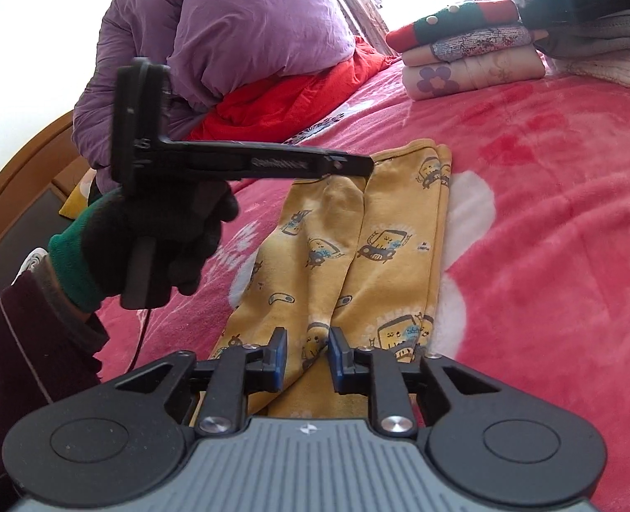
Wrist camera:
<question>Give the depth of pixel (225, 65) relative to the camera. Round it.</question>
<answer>51 cm</answer>
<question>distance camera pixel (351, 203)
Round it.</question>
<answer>24 cm</answer>
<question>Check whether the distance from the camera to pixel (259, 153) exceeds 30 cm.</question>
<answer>No</answer>
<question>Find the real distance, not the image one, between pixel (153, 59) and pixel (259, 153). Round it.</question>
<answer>72 cm</answer>
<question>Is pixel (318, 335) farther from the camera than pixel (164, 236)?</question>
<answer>No</answer>
